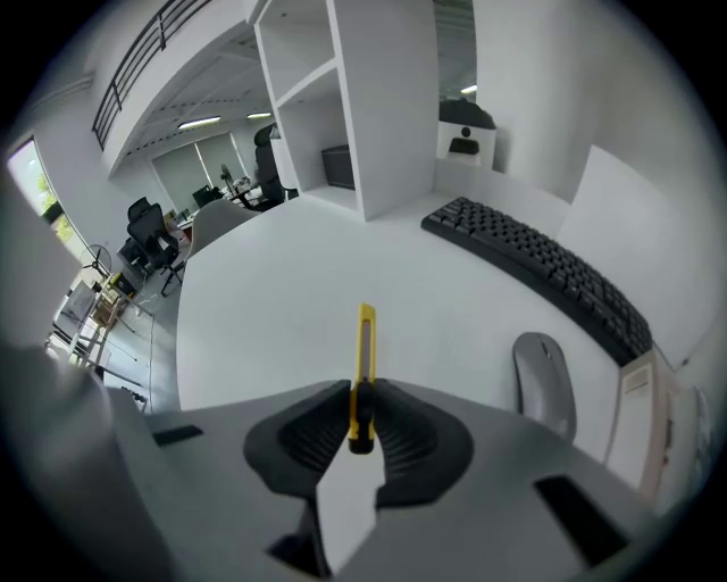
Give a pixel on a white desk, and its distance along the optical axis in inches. (274, 296), 8.1 inches
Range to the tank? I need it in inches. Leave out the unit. not visible
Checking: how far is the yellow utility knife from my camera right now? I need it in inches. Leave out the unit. 4.5
